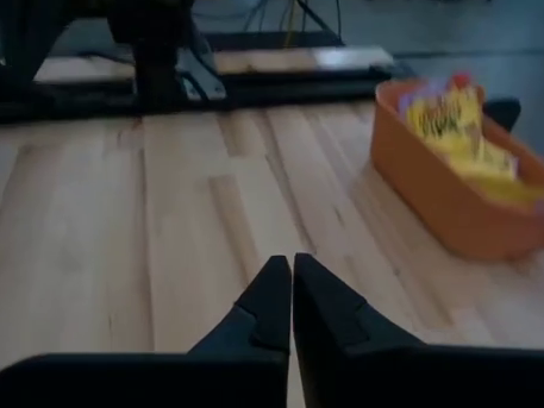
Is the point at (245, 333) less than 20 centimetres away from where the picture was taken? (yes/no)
Yes
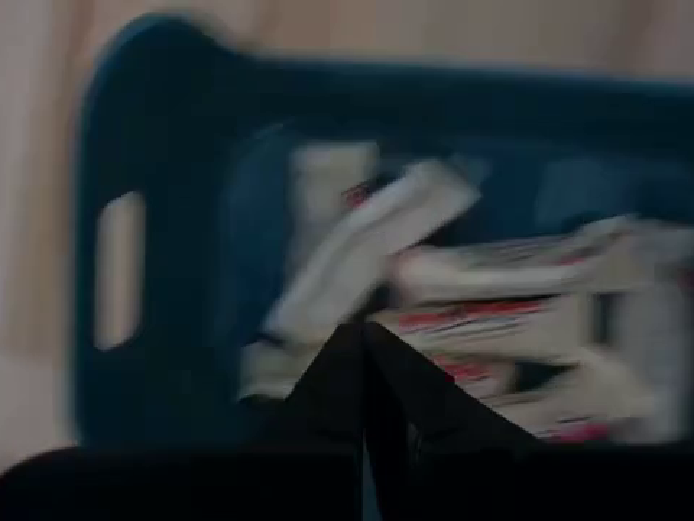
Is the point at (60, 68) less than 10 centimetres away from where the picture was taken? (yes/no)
No
